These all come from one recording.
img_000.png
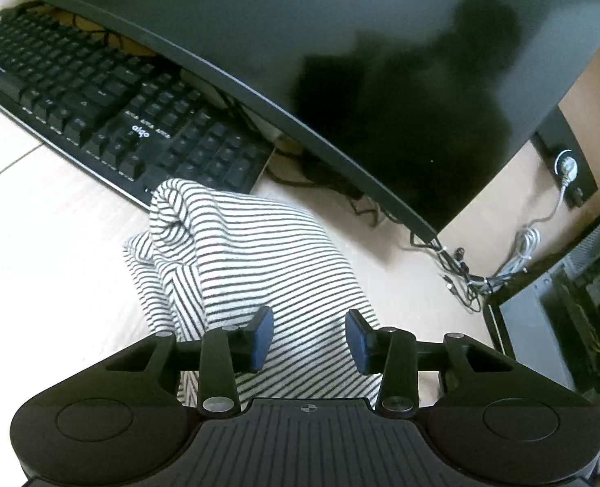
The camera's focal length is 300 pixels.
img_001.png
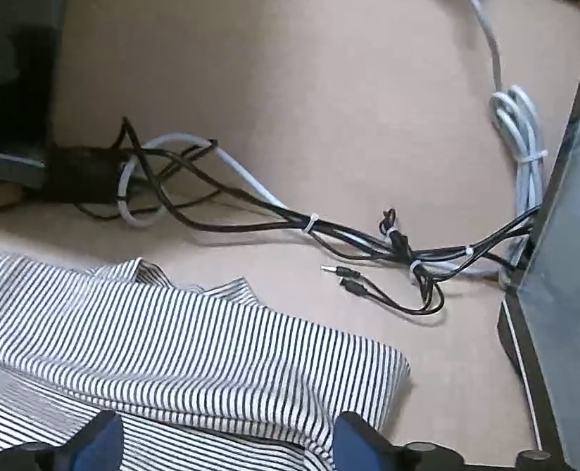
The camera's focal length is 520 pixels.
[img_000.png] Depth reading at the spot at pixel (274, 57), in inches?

8.5

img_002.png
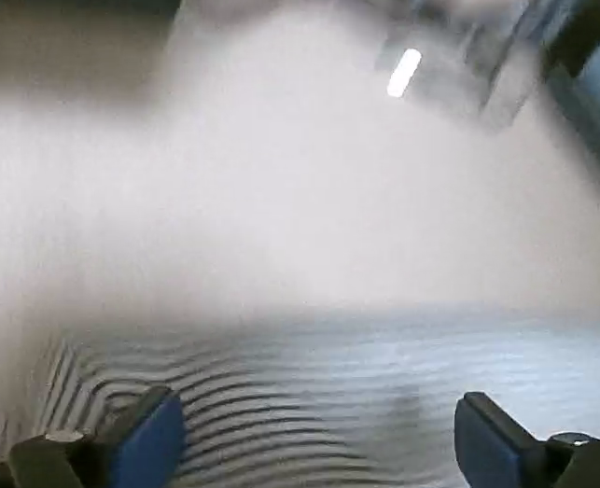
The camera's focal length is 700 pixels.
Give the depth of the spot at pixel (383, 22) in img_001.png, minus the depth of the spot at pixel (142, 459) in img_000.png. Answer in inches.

15.4

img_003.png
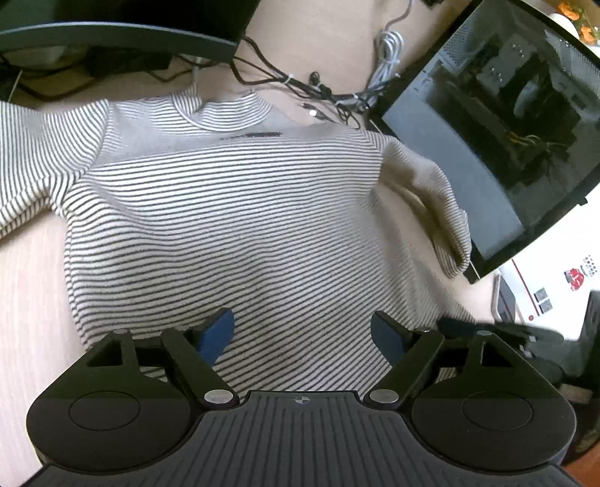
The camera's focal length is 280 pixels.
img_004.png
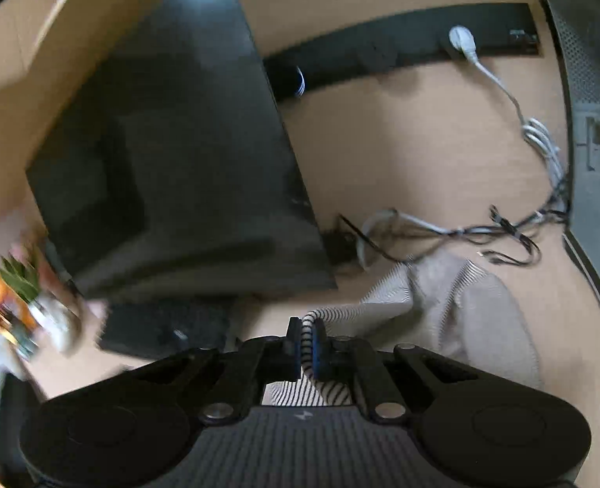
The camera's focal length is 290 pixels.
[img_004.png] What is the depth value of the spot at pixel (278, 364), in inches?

3.4

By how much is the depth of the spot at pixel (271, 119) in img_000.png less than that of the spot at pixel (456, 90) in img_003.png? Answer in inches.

4.8

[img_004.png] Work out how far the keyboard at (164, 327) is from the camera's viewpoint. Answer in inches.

18.8

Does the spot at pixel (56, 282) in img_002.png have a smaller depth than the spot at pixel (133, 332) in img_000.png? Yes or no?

no

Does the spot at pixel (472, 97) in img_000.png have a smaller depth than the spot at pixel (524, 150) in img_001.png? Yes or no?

yes

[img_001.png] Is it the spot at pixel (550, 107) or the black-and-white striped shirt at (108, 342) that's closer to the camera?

black-and-white striped shirt at (108, 342)

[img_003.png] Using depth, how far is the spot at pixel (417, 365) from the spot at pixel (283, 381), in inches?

3.9

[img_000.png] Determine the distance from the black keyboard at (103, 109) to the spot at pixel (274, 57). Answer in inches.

5.9

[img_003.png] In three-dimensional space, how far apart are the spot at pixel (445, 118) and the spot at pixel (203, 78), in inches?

14.4

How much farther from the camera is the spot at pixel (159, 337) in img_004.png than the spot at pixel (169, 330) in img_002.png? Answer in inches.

9.7

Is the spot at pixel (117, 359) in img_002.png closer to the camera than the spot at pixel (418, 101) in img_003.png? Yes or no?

yes

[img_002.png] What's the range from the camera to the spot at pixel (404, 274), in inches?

11.7

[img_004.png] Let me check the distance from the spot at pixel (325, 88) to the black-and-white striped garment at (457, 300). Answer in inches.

13.8

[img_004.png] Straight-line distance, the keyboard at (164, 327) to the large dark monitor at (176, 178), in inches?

11.2

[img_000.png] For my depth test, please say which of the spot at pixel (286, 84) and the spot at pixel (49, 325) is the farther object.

spot at pixel (286, 84)

